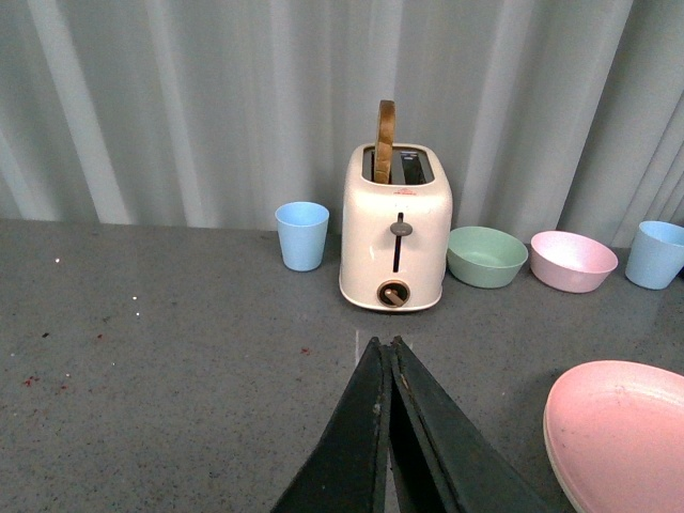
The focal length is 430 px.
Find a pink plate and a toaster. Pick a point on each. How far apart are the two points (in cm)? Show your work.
Pink plate: at (613, 416), depth ~ 41.8 cm
Toaster: at (395, 221), depth ~ 47.7 cm
Difference in the image plane ~ 28.8 cm
Depth difference = 47.7 - 41.8 = 5.9 cm
Distance = sqrt(difference in the image plane**2 + depth difference**2) = sqrt(28.8**2 + 5.9**2) = 29.4 cm
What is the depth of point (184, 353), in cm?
48.7
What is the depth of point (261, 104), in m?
0.638
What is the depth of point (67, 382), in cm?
44.5
